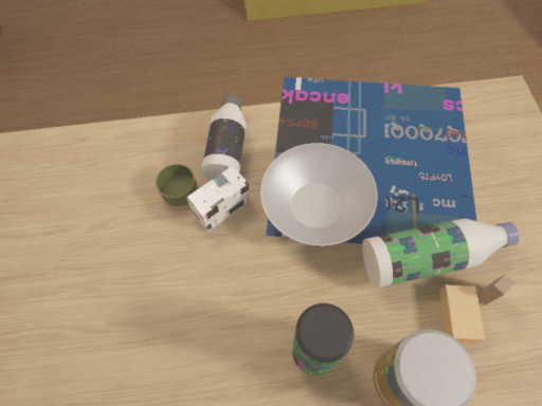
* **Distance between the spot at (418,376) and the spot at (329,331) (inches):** 3.6
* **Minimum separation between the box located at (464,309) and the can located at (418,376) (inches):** 1.2
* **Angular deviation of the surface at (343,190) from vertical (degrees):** 53
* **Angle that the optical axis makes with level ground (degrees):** 63
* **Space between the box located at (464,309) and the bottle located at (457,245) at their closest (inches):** 0.5
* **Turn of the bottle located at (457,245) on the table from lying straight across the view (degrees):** 12
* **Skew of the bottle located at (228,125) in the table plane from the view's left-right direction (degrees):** 85
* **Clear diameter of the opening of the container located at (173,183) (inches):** 2.0
